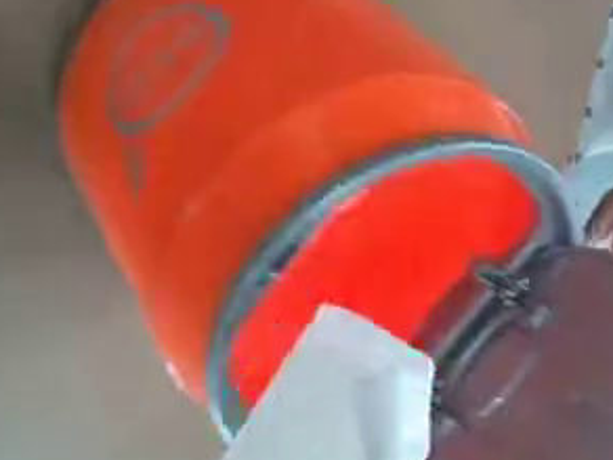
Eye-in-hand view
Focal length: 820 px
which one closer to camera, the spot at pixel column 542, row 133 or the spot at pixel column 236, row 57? spot at pixel column 236, row 57
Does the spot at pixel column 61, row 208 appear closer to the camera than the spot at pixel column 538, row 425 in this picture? No.
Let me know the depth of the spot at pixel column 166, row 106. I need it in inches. 12.8
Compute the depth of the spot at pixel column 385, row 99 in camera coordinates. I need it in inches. 11.3
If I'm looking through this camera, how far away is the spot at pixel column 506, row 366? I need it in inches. 13.0
